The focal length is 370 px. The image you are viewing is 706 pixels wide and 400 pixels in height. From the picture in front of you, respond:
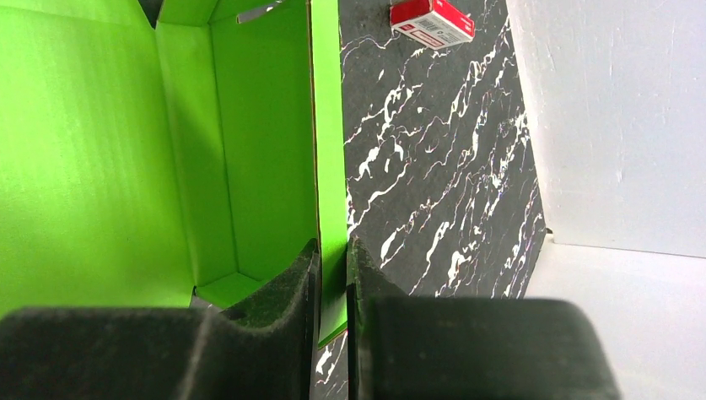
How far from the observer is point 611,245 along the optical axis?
639mm

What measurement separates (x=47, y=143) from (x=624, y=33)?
1.840 feet

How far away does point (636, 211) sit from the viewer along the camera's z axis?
57.4 cm

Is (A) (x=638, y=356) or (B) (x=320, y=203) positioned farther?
(A) (x=638, y=356)

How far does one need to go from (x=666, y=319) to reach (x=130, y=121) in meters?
0.693

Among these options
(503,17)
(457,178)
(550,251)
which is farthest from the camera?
(550,251)

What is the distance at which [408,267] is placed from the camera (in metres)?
0.324

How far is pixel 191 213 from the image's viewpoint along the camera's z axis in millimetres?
169

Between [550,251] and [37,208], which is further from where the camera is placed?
[550,251]

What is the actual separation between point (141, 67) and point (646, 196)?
66.8 cm

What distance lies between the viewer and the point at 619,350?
0.515 m

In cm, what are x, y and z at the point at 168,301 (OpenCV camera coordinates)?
(-8.3, 4.6, 16.4)

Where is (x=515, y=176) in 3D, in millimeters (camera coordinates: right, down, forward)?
(234, -33, 525)

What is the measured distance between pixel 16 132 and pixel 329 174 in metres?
0.102

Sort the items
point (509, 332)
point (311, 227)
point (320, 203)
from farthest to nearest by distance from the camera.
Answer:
1. point (311, 227)
2. point (320, 203)
3. point (509, 332)

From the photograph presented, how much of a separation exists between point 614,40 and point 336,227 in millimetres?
499

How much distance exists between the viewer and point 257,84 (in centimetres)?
15.2

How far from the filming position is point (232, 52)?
15.6 cm

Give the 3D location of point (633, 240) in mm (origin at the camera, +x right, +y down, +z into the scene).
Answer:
(474, 69, 610)

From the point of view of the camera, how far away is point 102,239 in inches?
5.53

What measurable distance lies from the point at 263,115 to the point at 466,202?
301 mm

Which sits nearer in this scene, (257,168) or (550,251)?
(257,168)

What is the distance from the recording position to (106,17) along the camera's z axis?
0.450 feet
